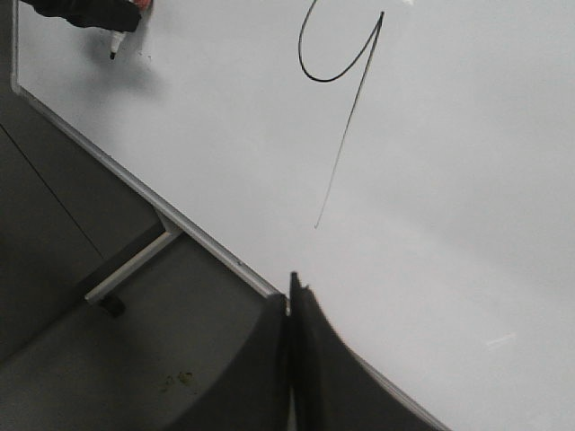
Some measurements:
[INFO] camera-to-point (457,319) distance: 33.9 cm
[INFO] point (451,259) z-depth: 33.4 cm
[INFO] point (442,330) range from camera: 35.0 cm
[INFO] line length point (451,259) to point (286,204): 16.2 cm
